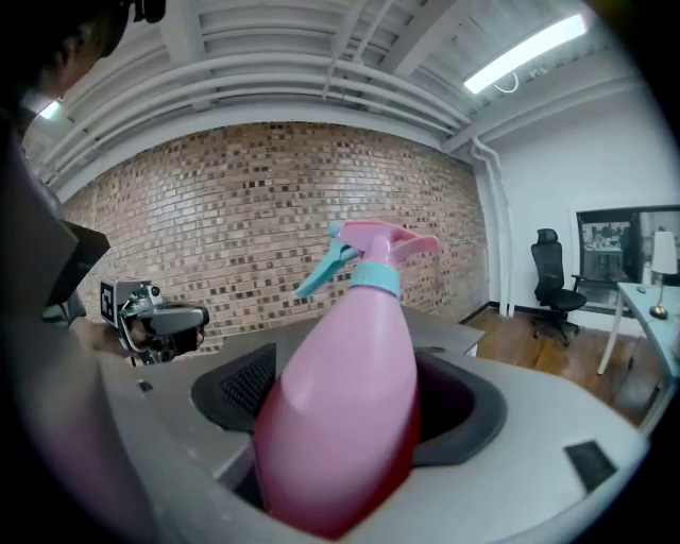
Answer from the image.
the point at <364, 201> depth (from camera) (cm) = 130.1
line length the point at <291, 210> to the point at <390, 190> (cm) = 91.5
lens-to-point at <235, 164> distance (cm) = 95.9
the point at <462, 224> camera range (cm) = 176.9
range delta the point at <390, 190> minus the point at <206, 172> (cm) = 49.4
